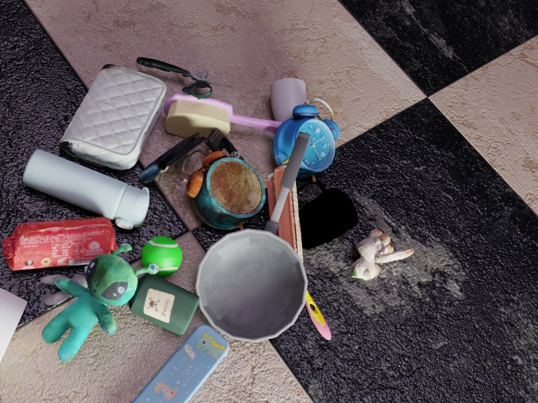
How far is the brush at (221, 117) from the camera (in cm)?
113.0
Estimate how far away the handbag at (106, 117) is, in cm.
108.6
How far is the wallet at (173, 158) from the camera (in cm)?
106.1
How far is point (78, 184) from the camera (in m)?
0.972
